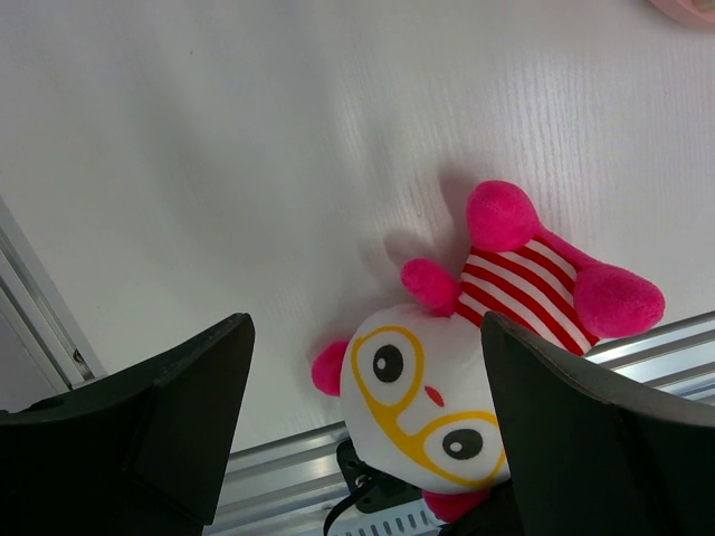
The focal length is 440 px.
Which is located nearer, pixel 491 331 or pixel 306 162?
pixel 491 331

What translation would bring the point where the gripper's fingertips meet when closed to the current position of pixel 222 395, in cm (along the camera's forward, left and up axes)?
(-3.0, 3.9, -1.6)

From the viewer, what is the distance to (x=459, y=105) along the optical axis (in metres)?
0.252

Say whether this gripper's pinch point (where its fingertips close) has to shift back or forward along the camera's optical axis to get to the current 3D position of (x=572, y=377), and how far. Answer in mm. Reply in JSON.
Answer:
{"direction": "back", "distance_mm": 62}

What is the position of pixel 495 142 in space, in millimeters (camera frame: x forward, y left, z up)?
(262, -80, 76)

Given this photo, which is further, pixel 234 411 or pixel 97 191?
pixel 97 191

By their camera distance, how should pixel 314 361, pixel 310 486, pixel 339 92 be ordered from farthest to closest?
pixel 310 486, pixel 314 361, pixel 339 92

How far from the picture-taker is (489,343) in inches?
5.47

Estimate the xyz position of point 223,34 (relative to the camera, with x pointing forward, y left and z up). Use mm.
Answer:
(229, 74, 124)

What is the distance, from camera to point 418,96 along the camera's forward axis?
0.816 feet

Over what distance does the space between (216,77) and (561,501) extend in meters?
0.244

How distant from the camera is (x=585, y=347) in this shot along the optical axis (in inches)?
9.22

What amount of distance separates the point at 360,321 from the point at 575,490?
0.721 feet

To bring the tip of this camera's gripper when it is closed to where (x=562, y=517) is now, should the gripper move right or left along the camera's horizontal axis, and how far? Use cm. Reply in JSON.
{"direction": "right", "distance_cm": 4.0}

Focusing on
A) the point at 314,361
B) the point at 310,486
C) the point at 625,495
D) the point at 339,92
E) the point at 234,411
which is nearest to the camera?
the point at 625,495

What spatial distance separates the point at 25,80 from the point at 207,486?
241 mm

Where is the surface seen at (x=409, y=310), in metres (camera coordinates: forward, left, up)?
(0.264, -0.028, -0.025)

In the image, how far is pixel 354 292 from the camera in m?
0.289

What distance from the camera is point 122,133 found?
242mm

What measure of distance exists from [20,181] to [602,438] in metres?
0.303

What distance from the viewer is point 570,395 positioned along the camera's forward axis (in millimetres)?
83

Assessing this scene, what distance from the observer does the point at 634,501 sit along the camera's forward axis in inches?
2.57

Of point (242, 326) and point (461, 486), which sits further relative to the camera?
point (461, 486)

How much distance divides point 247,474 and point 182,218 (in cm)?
20.4

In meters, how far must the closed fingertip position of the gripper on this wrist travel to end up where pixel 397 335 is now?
0.104

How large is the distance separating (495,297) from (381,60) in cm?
14.4

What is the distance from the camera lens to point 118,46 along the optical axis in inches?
8.93
